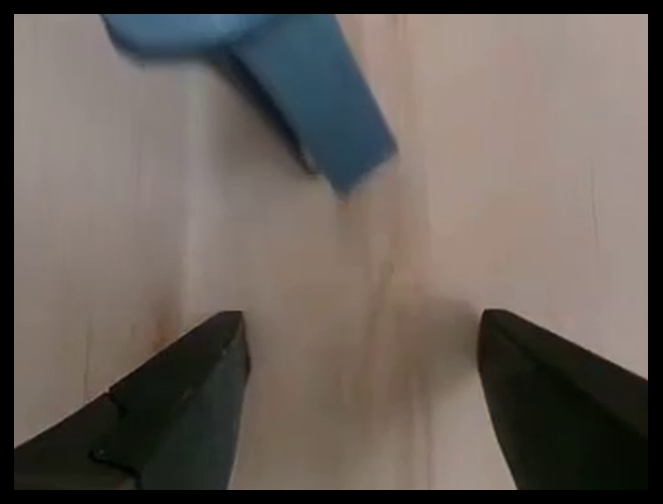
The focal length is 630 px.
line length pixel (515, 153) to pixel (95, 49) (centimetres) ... 7.3
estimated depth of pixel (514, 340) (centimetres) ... 9.3
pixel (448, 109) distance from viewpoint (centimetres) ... 10.5
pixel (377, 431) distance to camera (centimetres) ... 10.4
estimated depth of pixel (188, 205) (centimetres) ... 10.3
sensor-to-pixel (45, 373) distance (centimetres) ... 10.1
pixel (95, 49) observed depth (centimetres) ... 10.3
